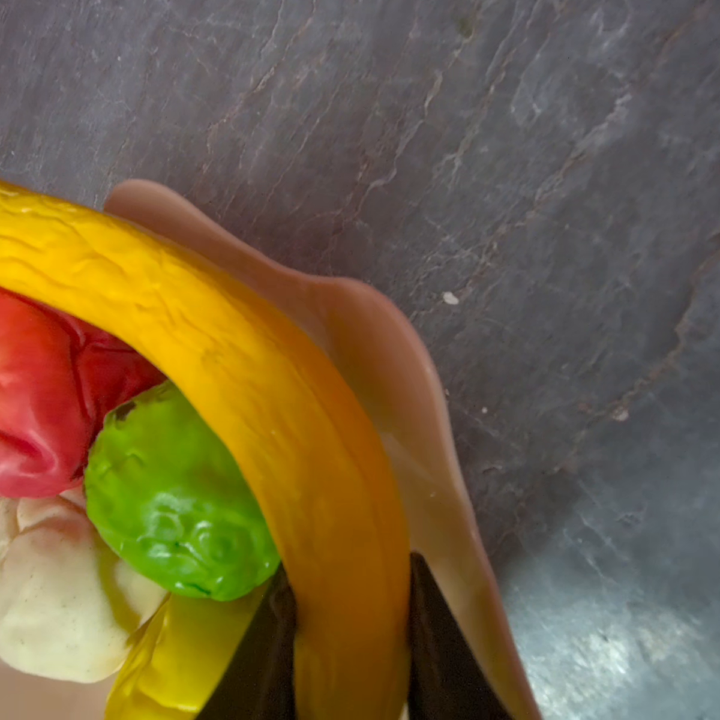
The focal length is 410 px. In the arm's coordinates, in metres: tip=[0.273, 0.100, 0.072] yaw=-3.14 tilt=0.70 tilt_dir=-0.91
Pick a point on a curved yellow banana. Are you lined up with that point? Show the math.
Curved yellow banana: pixel (35, 233)
Where the gripper would land if lowered vertically: (419, 505)
Offset right in the image ≈ -0.061 m
Offset up in the image ≈ 0.075 m
Image right, in the arm's axes = (cos(yaw), sin(yaw)) = (cos(-3.14), sin(-3.14)) = (-1.000, -0.002)
Image up, in the arm's axes = (-sin(yaw), cos(yaw)) = (0.002, -1.000)
Move = offset right * image right + offset up * image up = -0.061 * (-1.000, -0.002) + 0.075 * (0.002, -1.000) = (0.061, -0.075) m
Goal = tip + move = (0.273, 0.100) + (0.061, -0.075) = (0.334, 0.025) m
Distance to move = sqrt(0.061^2 + (-0.075)^2) = 0.097 m
Lined up (within 0.02 m)? 0.097 >= 0.02, so no
